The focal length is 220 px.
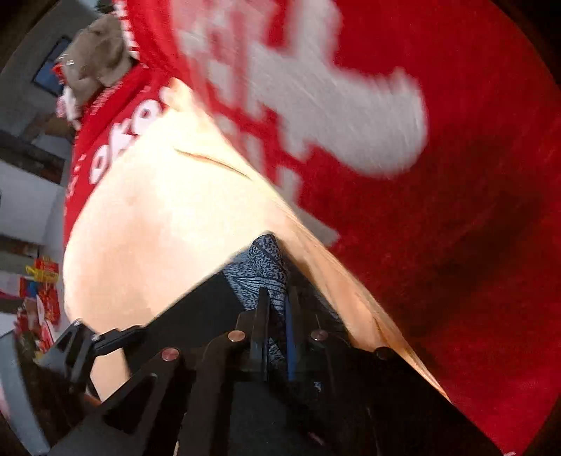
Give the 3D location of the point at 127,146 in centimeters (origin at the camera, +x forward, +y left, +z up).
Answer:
(26.5, 23.9, 14.9)

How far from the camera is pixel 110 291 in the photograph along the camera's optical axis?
198 millimetres

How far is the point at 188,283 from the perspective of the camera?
0.173m

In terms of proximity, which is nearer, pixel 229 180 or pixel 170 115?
pixel 229 180

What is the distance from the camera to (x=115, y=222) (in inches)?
8.71

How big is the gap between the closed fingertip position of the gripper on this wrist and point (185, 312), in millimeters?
82

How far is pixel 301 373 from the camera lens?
6.3 centimetres

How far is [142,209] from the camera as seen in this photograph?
21.0 cm

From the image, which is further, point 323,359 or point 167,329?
point 167,329

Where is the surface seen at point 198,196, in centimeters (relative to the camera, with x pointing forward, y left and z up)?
(18.9, 7.1, 3.9)

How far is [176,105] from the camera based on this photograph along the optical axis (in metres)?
0.249

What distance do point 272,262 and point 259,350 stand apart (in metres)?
0.062

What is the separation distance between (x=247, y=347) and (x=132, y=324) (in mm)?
175

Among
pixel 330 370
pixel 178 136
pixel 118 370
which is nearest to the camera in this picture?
pixel 330 370

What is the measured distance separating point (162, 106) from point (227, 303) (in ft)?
1.053

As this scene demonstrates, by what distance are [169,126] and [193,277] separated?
208 millimetres

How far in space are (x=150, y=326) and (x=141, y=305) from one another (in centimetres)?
2.8

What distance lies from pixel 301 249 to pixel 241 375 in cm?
9.6

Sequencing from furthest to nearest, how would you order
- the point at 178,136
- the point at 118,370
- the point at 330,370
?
the point at 178,136 → the point at 118,370 → the point at 330,370

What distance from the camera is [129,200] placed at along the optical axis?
22.2 cm

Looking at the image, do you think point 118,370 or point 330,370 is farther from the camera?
point 118,370

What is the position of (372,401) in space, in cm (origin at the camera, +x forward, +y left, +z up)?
(4.7, -2.9, -4.9)

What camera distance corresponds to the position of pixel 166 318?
0.531 feet

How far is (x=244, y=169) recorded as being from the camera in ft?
0.583

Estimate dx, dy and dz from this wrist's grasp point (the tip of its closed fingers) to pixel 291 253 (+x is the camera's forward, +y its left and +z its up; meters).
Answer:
(0.019, -0.010, 0.027)

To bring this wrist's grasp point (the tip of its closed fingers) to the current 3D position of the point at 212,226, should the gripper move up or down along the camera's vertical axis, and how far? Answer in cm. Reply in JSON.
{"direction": "up", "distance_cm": 4.7}

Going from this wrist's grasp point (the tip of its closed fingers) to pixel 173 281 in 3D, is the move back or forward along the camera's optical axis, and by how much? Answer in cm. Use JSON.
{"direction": "forward", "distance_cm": 4.8}
